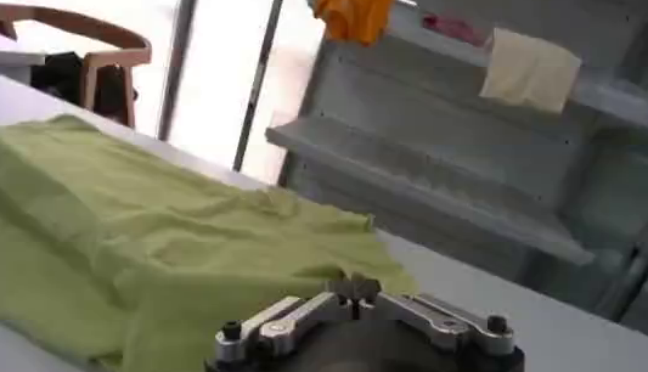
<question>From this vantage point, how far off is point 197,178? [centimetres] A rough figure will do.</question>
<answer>50 centimetres</answer>
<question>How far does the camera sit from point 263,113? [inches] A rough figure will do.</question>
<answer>67 inches</answer>
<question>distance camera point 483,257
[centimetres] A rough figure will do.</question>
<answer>137 centimetres</answer>
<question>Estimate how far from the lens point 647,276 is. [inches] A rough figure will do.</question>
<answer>33 inches</answer>
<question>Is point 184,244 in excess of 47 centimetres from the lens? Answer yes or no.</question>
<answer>No</answer>
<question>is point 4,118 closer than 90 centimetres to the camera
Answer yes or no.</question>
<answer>Yes</answer>
